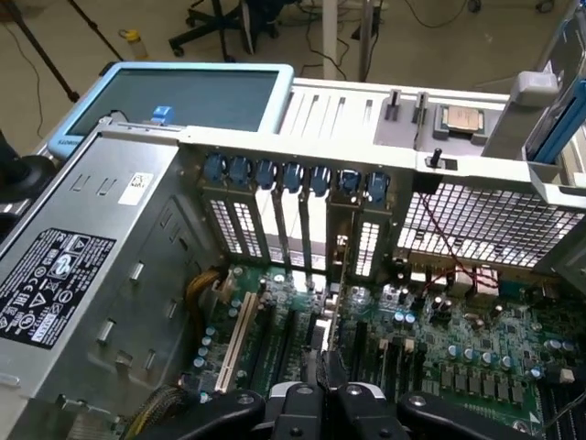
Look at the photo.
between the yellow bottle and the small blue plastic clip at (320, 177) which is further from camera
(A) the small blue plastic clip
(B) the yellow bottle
B
